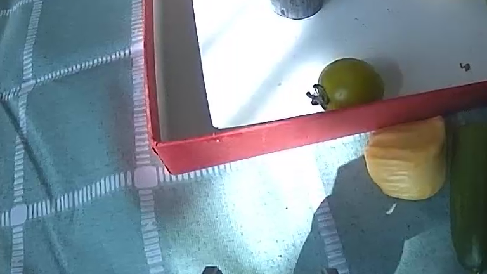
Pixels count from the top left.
Which half of the frame is the worse place to drop a tool that must not touch the yellow pepper chunk, left or right? right
Sliding the long cucumber away from the green round fruit at column 349, row 82? Push it right or left, as the camera sees it? right
If a card slides sideways across the lens and the long cucumber is still visible after the green round fruit at column 349, row 82 is hidden, which side did the card come from, left or right? left
If you covered the left half of this photo with your hand, would most of the red-rimmed white tray at column 351, row 128 still be visible? yes
Where would you grab the yellow pepper chunk, its left or right side, to pull it out toward the nearest side edge of the image? right
